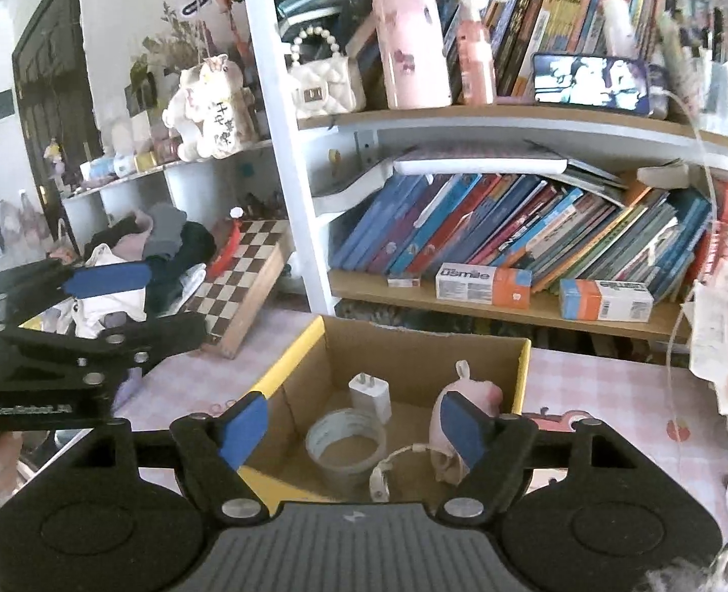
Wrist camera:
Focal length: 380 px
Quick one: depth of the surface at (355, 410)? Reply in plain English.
The surface at (355, 410) is at a depth of 39.7 centimeters.
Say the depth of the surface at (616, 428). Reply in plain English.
The distance from the camera to the surface at (616, 428) is 35.2 centimeters.
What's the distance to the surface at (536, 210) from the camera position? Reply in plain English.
The picture puts the surface at (536, 210) at a depth of 50.2 centimeters.
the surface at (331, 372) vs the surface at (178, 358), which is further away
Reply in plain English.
Between the surface at (331, 372) and the surface at (178, 358), the object deeper in the scene is the surface at (178, 358).
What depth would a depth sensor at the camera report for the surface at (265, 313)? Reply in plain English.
The distance between the lens and the surface at (265, 313) is 69.4 centimeters.
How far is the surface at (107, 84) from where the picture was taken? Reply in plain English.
The surface at (107, 84) lies at roughly 102.7 centimeters from the camera.
